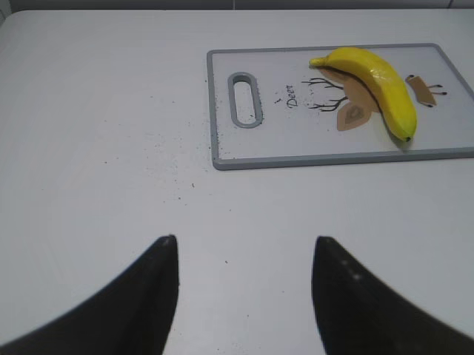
What's the lateral misalignment of the banana near x=378, y=82 relative to the jaws?
a. right 6.8 inches
b. left 6.8 inches
a.
How big is the sideways gap from the hand to the board near x=215, y=112, and which way?
a. left 1.4 inches
b. right 1.4 inches
a.
Along the gripper's pointing direction, would the banana near x=378, y=82 lie beyond a 9 inches advance?
a. Yes
b. No
a.
What is the vertical displacement of the banana near x=378, y=82 from the gripper axis in the gripper's own frame?
up 0.4 inches
How far must I push the gripper forward so the fingertips line up with the board near x=215, y=112?
a. 14.6 inches
b. 8.3 inches
a.
